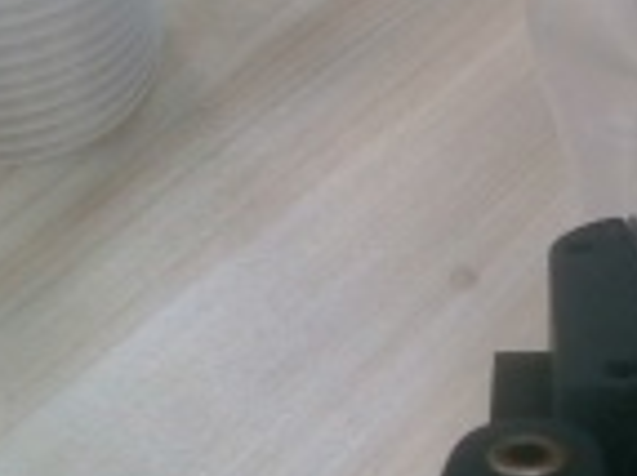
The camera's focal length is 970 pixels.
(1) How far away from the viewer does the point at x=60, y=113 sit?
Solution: Around 0.21 m.
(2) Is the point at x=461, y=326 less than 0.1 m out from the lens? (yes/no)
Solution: No.
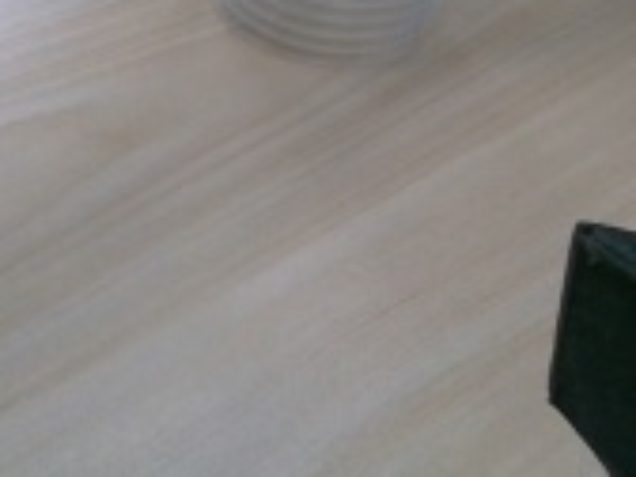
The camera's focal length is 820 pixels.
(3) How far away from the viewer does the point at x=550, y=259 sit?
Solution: Around 0.22 m.
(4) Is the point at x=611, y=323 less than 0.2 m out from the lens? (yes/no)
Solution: Yes.
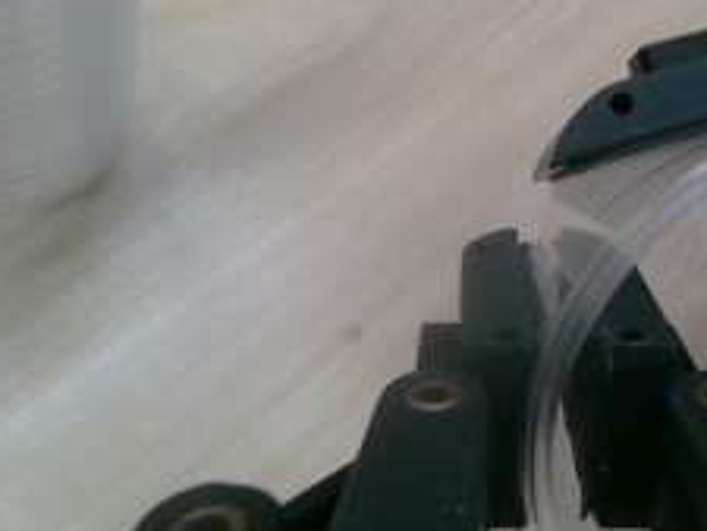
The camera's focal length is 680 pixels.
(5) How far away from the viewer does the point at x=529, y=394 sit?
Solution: Around 0.08 m.
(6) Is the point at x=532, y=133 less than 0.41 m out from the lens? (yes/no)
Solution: Yes.
